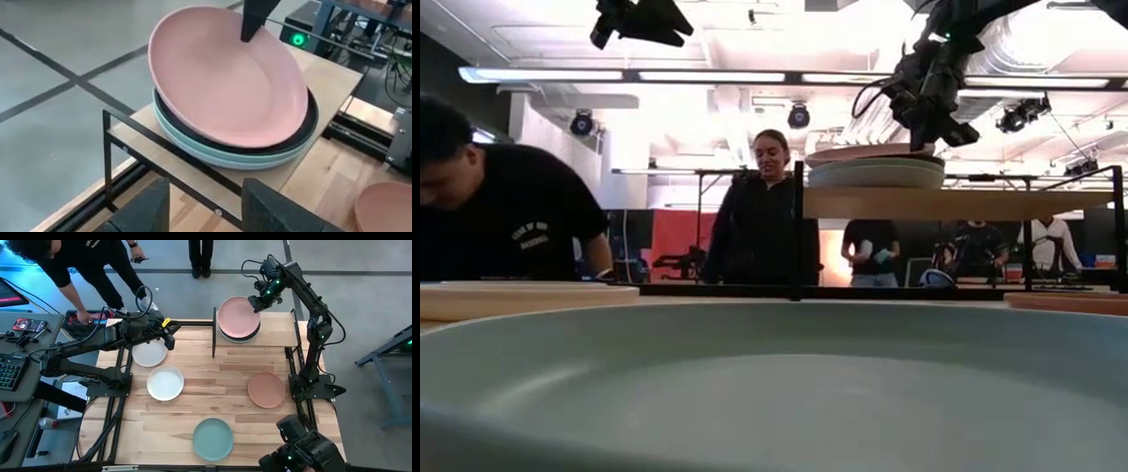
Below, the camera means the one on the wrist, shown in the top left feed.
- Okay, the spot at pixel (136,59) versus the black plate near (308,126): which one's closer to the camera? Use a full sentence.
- In the comparison between the spot at pixel (136,59) and the black plate near (308,126), the closer to the camera is the black plate near (308,126).
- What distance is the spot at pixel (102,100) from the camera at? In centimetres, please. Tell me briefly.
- The depth of the spot at pixel (102,100) is 208.1 centimetres.
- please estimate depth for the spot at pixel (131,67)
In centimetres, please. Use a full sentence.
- The estimated depth of the spot at pixel (131,67) from the camera is 244.9 centimetres.
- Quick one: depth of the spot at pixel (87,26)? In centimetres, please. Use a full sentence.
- Looking through the camera, the spot at pixel (87,26) is about 284.7 centimetres away.
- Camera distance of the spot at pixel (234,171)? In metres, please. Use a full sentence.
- The spot at pixel (234,171) has a depth from the camera of 0.368 metres.
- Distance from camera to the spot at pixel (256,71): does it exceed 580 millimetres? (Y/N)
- N
